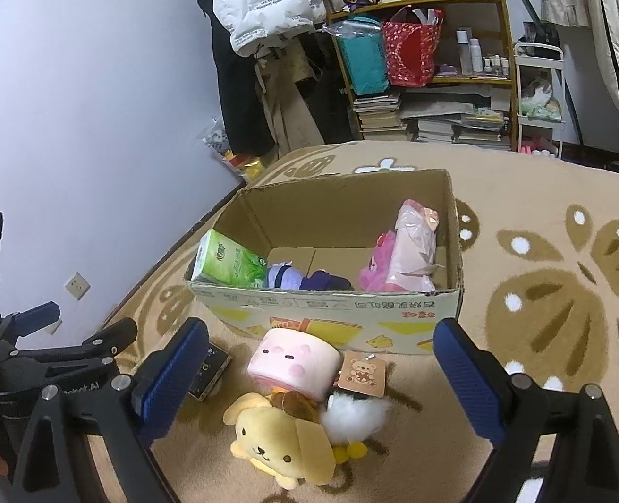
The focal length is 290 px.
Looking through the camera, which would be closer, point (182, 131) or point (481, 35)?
point (481, 35)

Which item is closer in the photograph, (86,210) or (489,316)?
(489,316)

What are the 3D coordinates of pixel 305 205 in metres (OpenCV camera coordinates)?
(-0.005, -0.054, 0.339)

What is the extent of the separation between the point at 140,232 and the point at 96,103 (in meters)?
0.591

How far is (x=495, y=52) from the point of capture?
80.8 cm

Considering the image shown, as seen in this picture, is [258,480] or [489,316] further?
[489,316]

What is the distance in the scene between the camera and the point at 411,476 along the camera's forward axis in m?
0.175

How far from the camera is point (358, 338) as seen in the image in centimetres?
25.0

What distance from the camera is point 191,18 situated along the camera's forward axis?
0.956 m

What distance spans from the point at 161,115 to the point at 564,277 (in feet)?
4.517

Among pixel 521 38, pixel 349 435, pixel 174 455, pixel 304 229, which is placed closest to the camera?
pixel 349 435

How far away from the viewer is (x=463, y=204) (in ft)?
1.205

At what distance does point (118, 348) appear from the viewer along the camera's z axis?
15.3 centimetres

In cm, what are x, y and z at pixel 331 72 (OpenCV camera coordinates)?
(9.4, -80.6, 113.6)

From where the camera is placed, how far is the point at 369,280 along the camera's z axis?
30.0 centimetres

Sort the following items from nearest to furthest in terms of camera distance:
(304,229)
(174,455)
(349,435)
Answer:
1. (349,435)
2. (174,455)
3. (304,229)

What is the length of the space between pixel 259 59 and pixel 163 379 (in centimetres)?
119.1

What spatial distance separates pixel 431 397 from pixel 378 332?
81 mm

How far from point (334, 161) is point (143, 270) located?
40.39 inches

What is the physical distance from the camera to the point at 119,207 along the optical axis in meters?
1.013

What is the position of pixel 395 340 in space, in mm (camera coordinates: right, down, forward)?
(74, 78, 238)

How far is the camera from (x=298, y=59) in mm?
1028

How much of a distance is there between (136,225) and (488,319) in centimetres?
126.7
